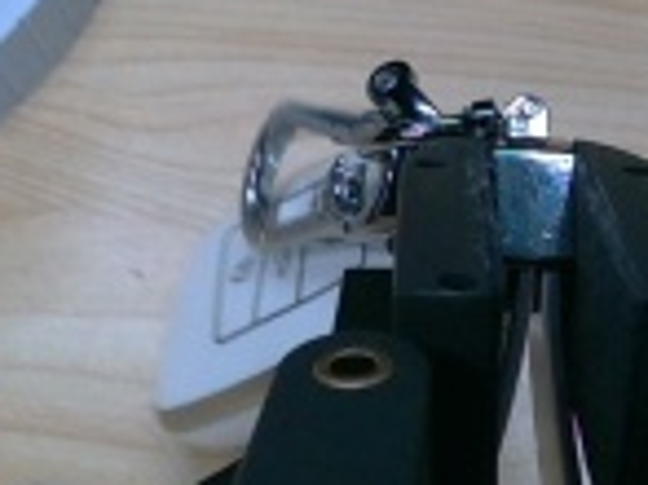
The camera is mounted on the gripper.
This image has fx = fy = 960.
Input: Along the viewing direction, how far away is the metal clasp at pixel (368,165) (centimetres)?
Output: About 14.8 cm.
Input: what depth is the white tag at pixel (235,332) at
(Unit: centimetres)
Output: Close to 15.3 cm.
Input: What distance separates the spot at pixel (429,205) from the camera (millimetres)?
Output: It's 95 mm away.
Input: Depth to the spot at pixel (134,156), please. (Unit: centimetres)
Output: The camera is 20.0 cm from the spot at pixel (134,156).
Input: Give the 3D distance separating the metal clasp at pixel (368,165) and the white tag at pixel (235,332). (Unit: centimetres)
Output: They're about 3.3 cm apart.
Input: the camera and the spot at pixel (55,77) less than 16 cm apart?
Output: No
